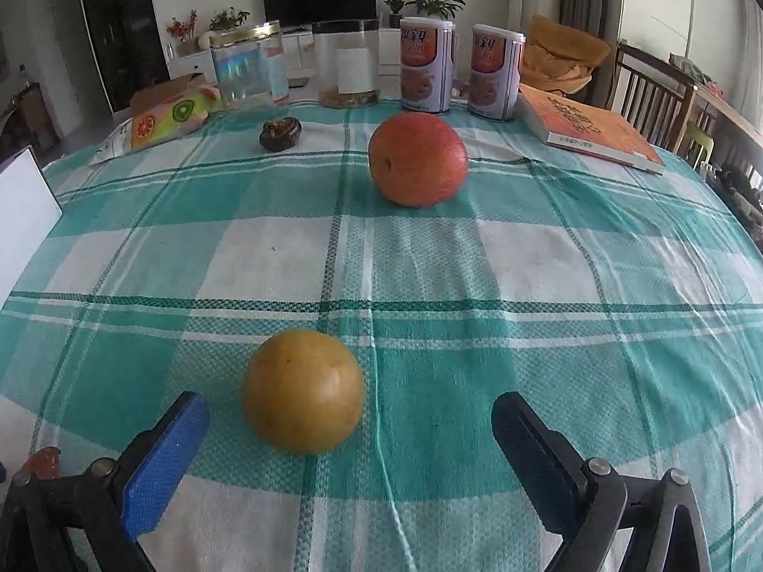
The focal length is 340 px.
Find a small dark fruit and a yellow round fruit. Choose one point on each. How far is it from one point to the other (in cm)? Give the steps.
Small dark fruit: at (280, 133), depth ≈ 28.9 cm
Yellow round fruit: at (304, 392), depth ≈ 10.7 cm
Offset across the image ≈ 19.5 cm
Depth offset = 28.9 − 10.7 = 18.2 cm
Total distance = √(offset across the image² + depth offset²) = √(19.5² + 18.2²) = 26.7 cm
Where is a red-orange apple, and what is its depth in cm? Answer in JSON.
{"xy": [418, 158], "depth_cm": 19.2}
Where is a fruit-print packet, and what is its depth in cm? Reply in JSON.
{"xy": [164, 119], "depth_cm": 34.6}
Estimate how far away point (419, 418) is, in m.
0.138
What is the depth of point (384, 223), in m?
0.221
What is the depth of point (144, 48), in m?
1.925
